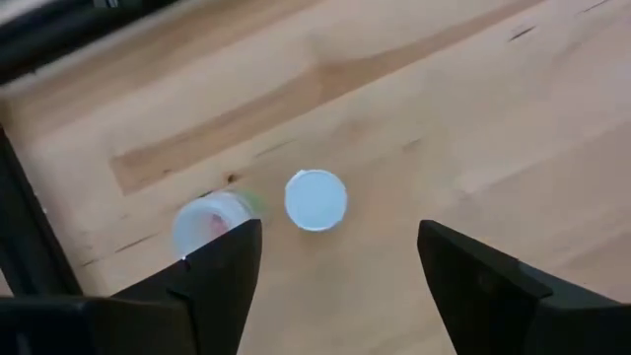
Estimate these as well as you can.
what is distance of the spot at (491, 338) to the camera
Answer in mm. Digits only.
70
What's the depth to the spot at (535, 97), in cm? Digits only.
19.8
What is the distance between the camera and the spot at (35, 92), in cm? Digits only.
20.1
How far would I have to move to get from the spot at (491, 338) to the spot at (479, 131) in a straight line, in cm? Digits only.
15.8
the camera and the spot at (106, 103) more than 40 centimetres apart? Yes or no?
no
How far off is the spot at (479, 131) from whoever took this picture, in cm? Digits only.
19.9
